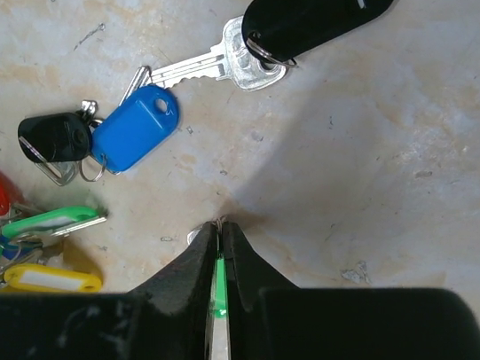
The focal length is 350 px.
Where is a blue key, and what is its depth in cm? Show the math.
Location: (138, 125)
Edge pixels: (116, 108), (154, 148)
Apparent size = sqrt((154 - 116)^2 + (148 - 108)^2) = 55 px
Physical size: about 2.2 cm
Distance = focal length * physical size / apparent size = 350 * 2.2 / 55 = 14.0 cm
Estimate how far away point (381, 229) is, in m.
0.131
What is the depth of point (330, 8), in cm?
10.5
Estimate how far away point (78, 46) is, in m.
0.144
